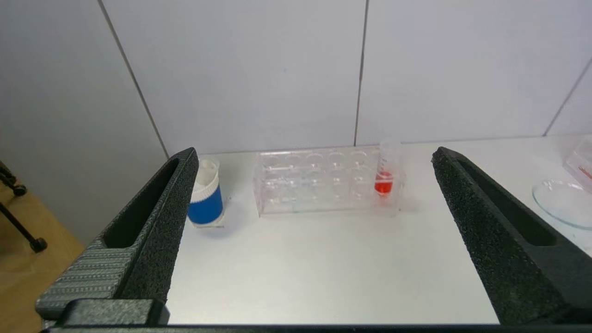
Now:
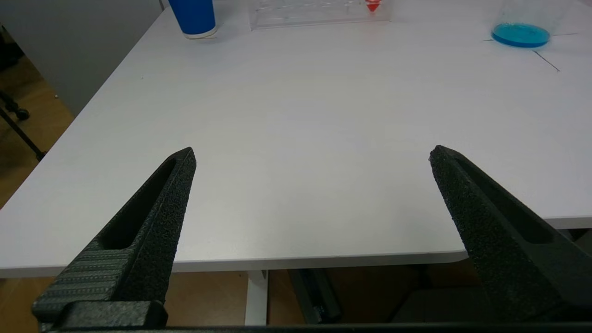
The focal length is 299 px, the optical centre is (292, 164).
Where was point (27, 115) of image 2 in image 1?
[24, 191]
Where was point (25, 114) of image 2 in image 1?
[23, 190]
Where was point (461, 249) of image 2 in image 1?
out of view
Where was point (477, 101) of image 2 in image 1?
out of view
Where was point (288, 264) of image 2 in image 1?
out of view
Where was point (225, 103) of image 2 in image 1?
out of view
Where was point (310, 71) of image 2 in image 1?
[322, 306]
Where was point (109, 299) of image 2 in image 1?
on the gripper
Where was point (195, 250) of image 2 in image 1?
out of view
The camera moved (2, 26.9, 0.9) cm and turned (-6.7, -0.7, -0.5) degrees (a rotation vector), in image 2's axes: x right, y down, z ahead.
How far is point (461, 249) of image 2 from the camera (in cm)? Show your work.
In image 1: out of view, so can't triangulate
Depth ≈ 22.2 cm
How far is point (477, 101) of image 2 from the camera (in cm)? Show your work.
In image 1: out of view, so can't triangulate
Depth ≈ 33.7 cm
